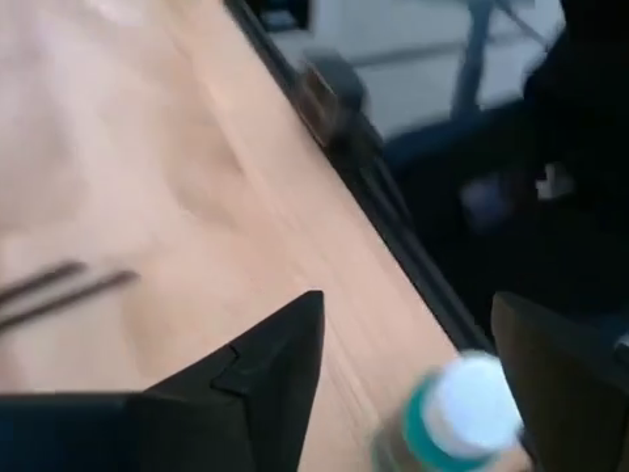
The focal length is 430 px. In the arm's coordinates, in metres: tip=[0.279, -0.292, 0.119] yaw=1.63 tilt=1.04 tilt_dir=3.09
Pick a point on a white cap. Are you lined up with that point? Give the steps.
White cap: at (455, 418)
Where the gripper would land if it went straight down: (346, 441)
Offset right in the picture ~ 0.021 m
Offset up in the picture ~ -0.015 m, after correcting for the viewing angle (in raw pixels, the point is above the landing spot)
Picture right, in the arm's axes = (cos(yaw), sin(yaw)) = (cos(1.63), sin(1.63)) = (-0.059, 0.998)
Picture up, in the arm's axes = (-sin(yaw), cos(yaw)) = (-0.998, -0.059)
Move = offset right * picture right + offset up * picture up = 0.021 * (-0.059, 0.998) + (-0.015) * (-0.998, -0.059) = (0.014, 0.022) m
Target = tip + move = (0.279, -0.292) + (0.014, 0.022) = (0.293, -0.270) m
Length of the move = sqrt(0.014**2 + 0.022**2) = 0.026 m
Lined up (within 0.02 m)? 0.026 >= 0.02, so no
